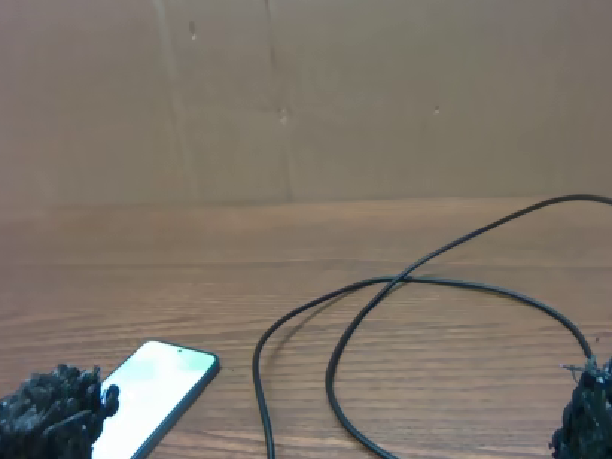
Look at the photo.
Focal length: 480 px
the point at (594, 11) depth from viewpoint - 486 mm
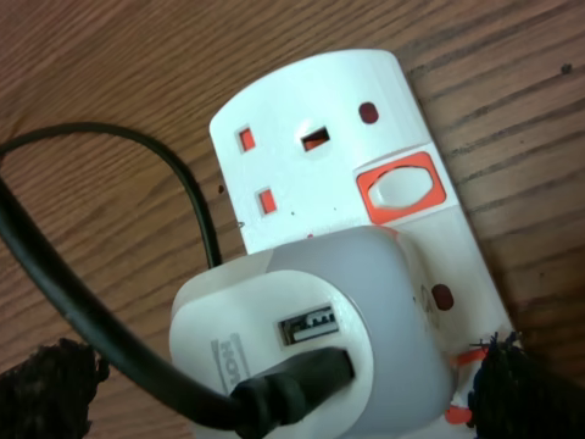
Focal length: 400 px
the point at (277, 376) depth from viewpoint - 64 mm
